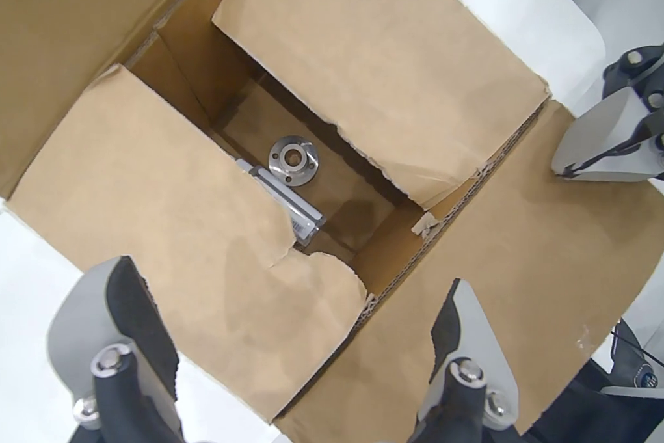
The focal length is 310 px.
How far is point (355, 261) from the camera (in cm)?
34.9
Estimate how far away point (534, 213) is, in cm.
19.1
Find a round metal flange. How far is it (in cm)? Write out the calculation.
Location: (294, 159)
Endpoints: (274, 145), (315, 176)
Apparent span = sqrt((315 - 274)**2 + (176 - 145)**2) = 51 px
Physical span ~ 5.9 cm
Depth = focal length * physical span / apparent span = 310 * 5.9 / 51 = 35.9 cm
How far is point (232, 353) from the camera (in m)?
0.203
